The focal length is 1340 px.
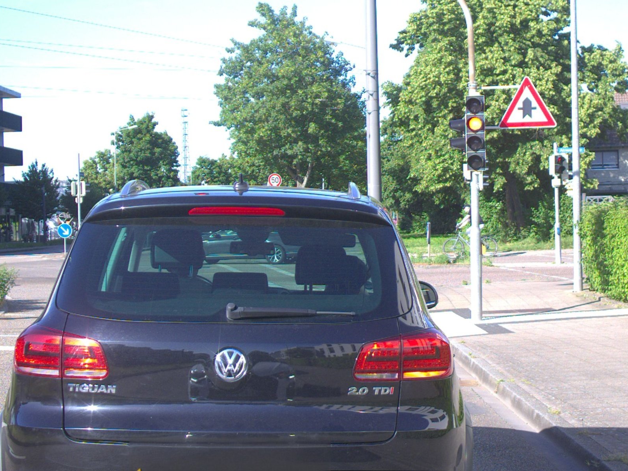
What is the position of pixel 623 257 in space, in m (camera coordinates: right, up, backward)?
(4.85, -0.34, -21.03)

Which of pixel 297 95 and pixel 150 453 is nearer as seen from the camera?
pixel 150 453

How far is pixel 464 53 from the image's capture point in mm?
51237

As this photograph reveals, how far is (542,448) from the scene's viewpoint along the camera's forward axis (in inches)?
369

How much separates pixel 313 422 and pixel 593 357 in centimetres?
950

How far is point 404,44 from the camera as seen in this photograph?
52639 mm

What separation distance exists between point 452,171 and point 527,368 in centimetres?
3612

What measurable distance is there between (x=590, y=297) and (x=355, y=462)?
18.6 metres

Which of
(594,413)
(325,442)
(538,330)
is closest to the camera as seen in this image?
(325,442)

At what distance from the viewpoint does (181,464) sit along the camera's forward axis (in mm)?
4683

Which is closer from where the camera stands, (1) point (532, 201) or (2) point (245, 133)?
(1) point (532, 201)

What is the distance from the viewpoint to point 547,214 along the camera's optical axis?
166 ft

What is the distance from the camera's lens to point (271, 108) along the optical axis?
6740 centimetres

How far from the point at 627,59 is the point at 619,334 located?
3527 centimetres

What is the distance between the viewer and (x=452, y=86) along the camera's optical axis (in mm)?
48760

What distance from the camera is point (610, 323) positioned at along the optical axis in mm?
18232

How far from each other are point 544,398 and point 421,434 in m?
6.38

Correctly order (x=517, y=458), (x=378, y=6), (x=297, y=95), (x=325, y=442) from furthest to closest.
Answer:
(x=297, y=95) > (x=378, y=6) > (x=517, y=458) > (x=325, y=442)

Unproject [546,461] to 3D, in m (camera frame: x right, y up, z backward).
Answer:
(1.53, -1.48, -8.85)

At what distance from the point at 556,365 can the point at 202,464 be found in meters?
9.09

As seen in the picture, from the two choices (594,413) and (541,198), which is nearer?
(594,413)

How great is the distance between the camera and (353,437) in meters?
4.67

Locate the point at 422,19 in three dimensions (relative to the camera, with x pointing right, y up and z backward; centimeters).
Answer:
(407, 804, -5048)
